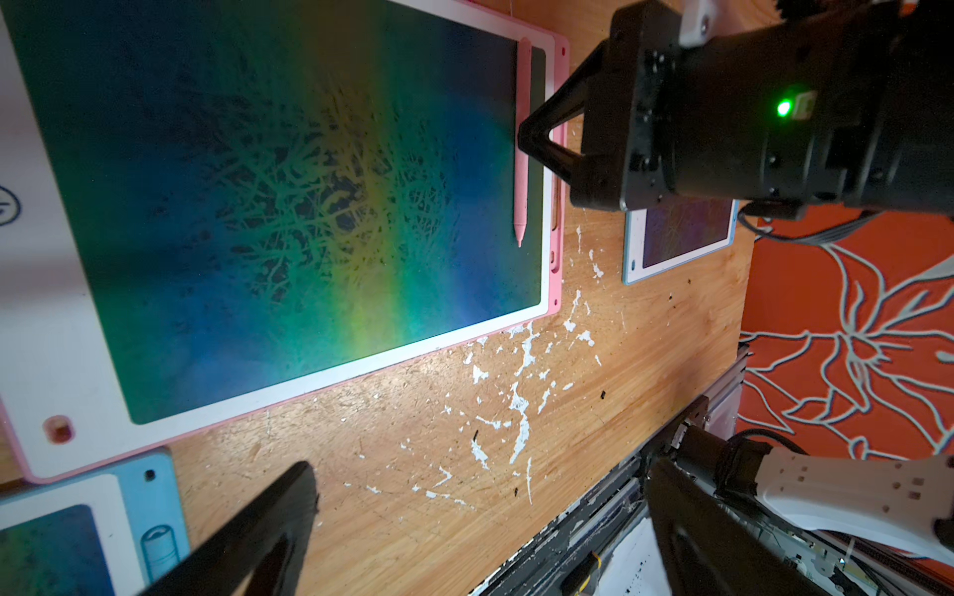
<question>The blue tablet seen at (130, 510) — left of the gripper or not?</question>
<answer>Yes.</answer>
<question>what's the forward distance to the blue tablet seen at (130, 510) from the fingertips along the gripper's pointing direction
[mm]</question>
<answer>22</answer>
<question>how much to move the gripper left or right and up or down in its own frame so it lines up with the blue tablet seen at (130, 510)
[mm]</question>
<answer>144 to the left, then 50 down</answer>
